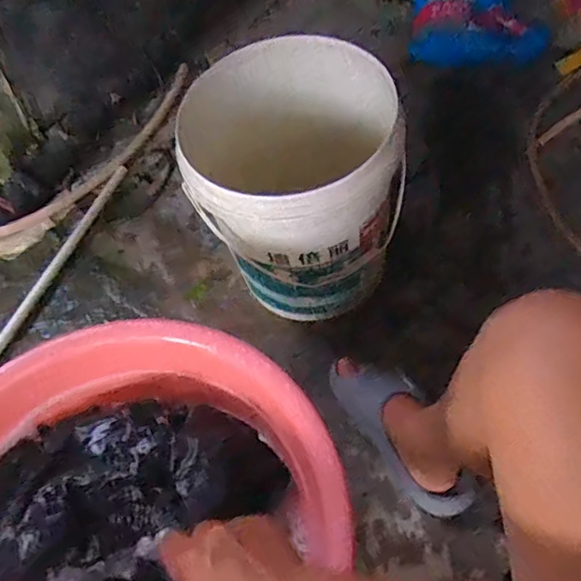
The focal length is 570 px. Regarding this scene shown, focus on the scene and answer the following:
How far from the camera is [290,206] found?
710 mm

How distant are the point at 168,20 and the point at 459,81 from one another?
66.3cm

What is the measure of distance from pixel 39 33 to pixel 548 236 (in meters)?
1.032

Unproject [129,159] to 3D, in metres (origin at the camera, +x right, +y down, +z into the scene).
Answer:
(-0.351, -0.285, 1.243)

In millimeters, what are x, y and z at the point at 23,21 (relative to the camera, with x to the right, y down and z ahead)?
(-499, -502, 1065)

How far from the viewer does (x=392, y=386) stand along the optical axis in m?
0.865

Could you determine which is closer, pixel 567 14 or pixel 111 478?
pixel 111 478

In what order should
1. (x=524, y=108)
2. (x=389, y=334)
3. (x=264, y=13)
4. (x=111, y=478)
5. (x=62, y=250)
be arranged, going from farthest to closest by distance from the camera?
(x=264, y=13) → (x=524, y=108) → (x=62, y=250) → (x=389, y=334) → (x=111, y=478)

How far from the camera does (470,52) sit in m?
1.235

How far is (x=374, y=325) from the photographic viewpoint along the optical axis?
102.5 centimetres

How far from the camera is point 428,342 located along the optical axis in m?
1.035

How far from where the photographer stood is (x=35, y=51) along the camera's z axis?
1.097m

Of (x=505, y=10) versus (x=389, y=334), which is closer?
(x=389, y=334)

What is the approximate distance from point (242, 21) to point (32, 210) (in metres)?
0.675

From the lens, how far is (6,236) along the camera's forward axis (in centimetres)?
116.1

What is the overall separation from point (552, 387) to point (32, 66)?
1110 millimetres

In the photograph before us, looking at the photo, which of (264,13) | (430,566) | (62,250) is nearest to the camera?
(430,566)

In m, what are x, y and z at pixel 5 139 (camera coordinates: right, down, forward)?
(-0.549, -0.292, 1.098)

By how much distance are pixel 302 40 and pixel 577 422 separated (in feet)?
2.022

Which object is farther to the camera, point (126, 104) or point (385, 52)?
point (385, 52)

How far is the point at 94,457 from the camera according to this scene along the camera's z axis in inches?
23.11

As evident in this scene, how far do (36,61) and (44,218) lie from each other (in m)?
0.304

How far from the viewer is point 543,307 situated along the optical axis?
0.391m
